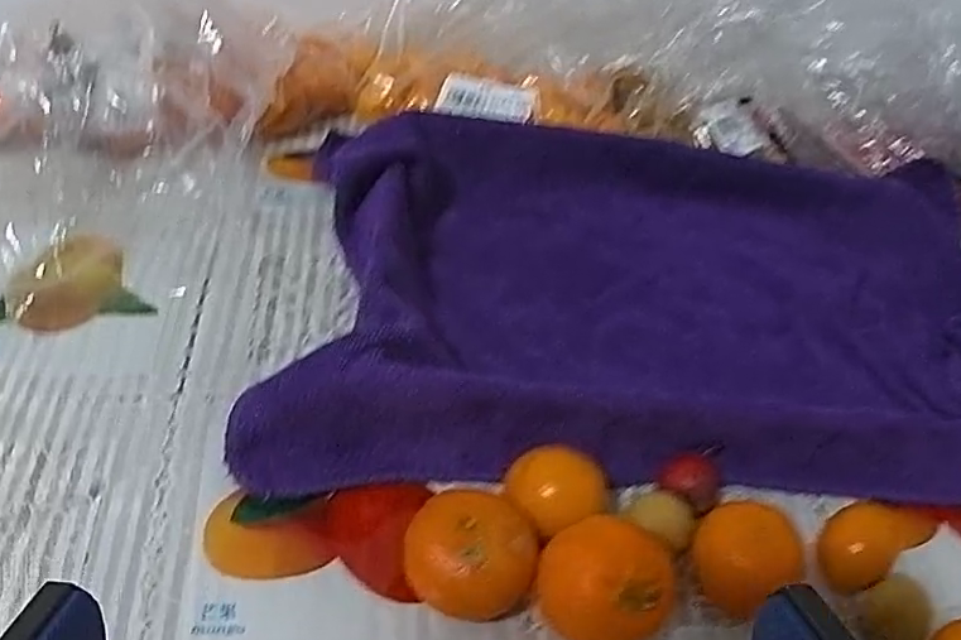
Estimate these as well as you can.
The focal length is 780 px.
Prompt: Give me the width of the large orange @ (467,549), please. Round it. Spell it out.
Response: four centimetres

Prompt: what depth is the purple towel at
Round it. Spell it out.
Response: thirty-five centimetres

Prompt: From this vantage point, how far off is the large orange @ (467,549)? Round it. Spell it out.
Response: twenty-two centimetres

